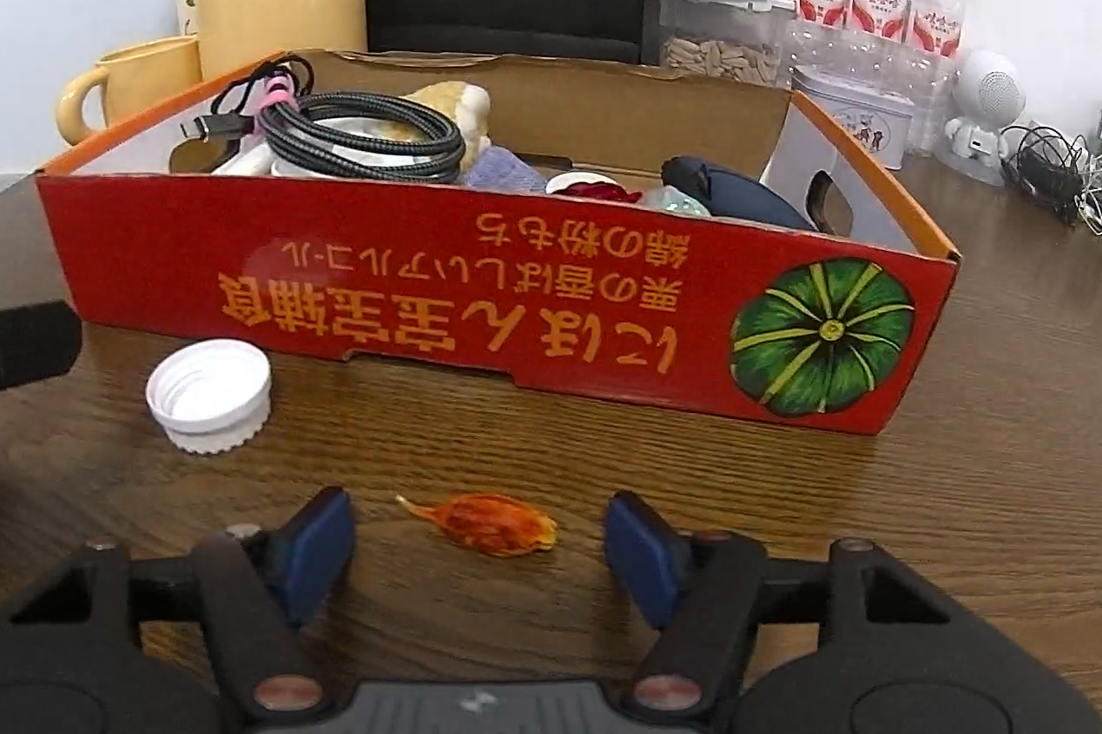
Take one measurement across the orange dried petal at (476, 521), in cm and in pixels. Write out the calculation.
Physical span: about 1.5 cm
Endpoints: (476, 493), (476, 551)
Apparent span = 551 - 493 = 58 px
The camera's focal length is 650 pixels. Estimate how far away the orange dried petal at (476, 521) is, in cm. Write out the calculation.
Distance from the camera = focal length * physical span / apparent span = 650 * 1.5 / 58 = 16.8 cm
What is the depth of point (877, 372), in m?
0.177
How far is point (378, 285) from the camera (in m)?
0.196
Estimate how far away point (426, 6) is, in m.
0.515
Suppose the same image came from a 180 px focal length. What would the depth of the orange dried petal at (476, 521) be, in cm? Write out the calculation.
Distance from the camera = focal length * physical span / apparent span = 180 * 1.5 / 58 = 4.7 cm
